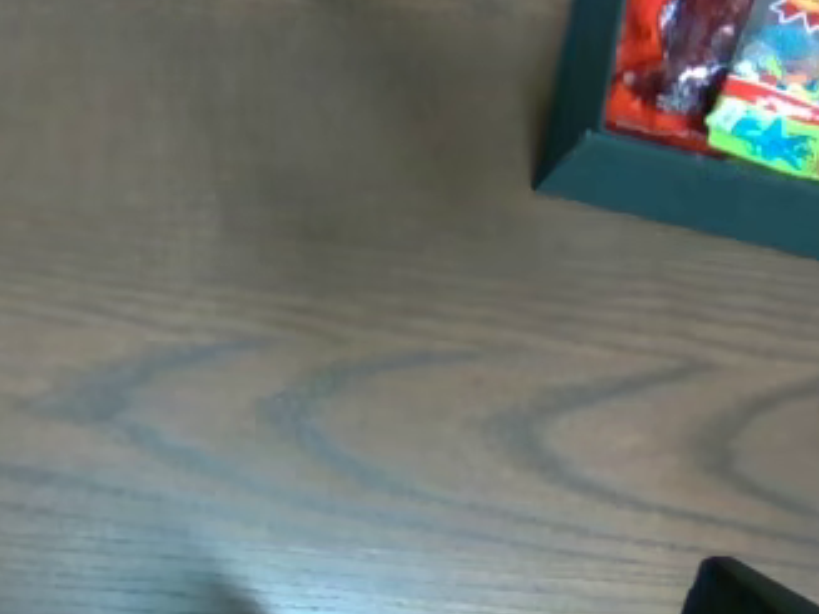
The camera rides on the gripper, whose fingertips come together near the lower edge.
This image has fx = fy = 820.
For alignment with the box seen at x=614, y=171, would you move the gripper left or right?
right
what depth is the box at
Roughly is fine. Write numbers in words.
thirty-six centimetres
